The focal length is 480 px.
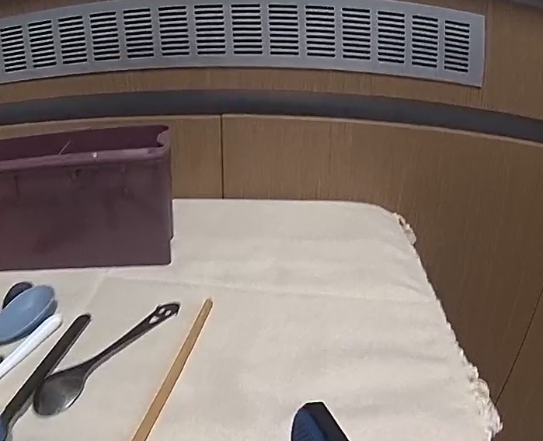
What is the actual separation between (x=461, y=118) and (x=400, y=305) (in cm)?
25.5

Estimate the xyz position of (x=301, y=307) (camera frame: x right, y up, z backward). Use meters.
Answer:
(0.023, -0.062, -0.348)

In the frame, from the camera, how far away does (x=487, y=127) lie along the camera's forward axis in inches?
19.69

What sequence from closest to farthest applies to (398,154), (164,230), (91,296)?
(91,296)
(164,230)
(398,154)

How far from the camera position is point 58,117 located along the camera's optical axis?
503 mm

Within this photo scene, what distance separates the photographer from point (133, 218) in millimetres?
368

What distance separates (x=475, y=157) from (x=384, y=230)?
0.151 meters

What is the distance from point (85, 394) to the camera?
0.249m

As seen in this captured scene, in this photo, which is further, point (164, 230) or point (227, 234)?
point (227, 234)

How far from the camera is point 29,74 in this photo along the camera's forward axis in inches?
18.68

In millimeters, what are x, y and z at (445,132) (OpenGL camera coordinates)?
(196, 99, -501)

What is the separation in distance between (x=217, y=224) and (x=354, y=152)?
0.171 metres

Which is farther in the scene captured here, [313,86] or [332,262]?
[313,86]

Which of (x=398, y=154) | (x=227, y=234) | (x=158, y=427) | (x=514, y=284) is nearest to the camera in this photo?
(x=158, y=427)

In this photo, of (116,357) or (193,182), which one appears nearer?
(116,357)

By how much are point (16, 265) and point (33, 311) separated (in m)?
0.088

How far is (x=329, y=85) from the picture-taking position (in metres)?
0.487

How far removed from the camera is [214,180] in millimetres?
531

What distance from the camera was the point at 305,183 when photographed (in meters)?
0.530

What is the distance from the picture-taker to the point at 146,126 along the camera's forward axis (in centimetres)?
41.0

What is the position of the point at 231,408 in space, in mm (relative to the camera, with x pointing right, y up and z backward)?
(-20, -104, -251)

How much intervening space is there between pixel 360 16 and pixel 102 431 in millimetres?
435

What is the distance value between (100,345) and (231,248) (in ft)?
0.536
